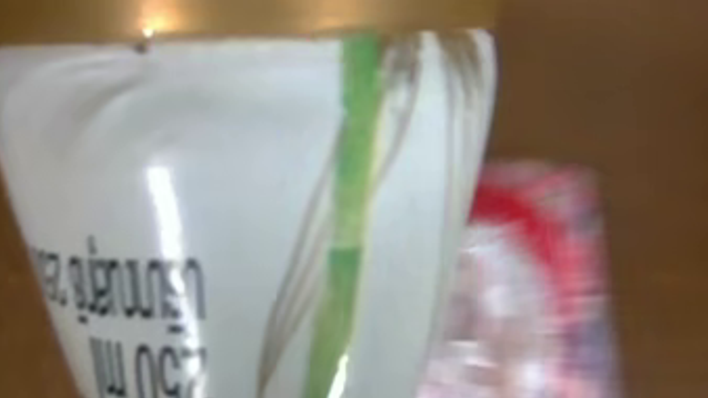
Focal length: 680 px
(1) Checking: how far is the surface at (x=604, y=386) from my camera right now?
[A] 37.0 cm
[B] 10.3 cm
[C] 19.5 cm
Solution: A
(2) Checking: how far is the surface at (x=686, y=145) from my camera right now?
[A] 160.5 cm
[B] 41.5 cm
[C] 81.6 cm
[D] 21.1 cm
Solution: B
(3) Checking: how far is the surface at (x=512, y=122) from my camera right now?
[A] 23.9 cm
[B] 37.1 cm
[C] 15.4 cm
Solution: B
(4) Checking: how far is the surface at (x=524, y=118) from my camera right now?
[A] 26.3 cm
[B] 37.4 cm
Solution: B
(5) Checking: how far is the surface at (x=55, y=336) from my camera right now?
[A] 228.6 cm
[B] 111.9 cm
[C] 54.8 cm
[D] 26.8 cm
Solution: D
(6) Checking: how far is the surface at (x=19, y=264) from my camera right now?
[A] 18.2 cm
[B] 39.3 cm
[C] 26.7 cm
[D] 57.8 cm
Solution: C
